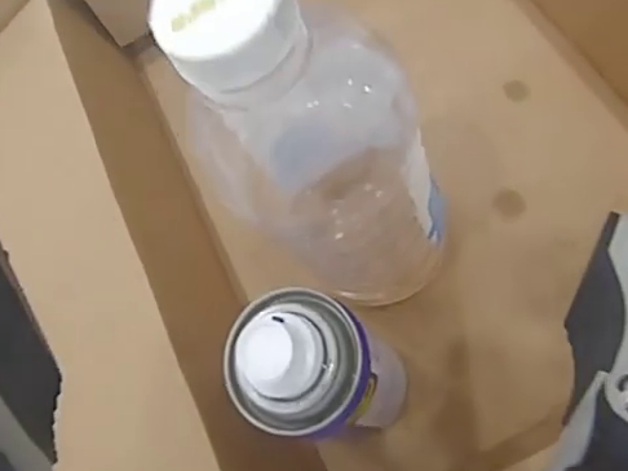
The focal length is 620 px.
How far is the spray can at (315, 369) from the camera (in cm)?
17.6
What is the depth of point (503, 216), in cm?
27.4
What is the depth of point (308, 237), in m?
0.18
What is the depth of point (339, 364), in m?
0.18
